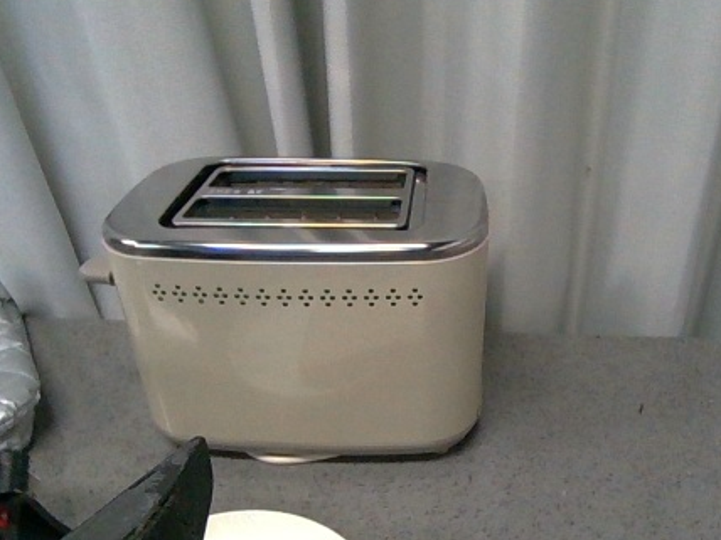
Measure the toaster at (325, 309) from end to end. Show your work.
Actual span ≈ 23.4 cm
Endpoints: (123, 309), (484, 309)
Span in the image = 484 - 123 = 361 px
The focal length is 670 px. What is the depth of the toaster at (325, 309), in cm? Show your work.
Depth = focal length · actual span / span in the image = 670 · 23.4 / 361 = 43.4 cm
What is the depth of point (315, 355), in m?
0.43
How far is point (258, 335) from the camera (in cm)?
42.9
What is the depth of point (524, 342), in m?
0.64
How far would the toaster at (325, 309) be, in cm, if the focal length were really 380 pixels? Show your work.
Depth = focal length · actual span / span in the image = 380 · 23.4 / 361 = 24.6 cm
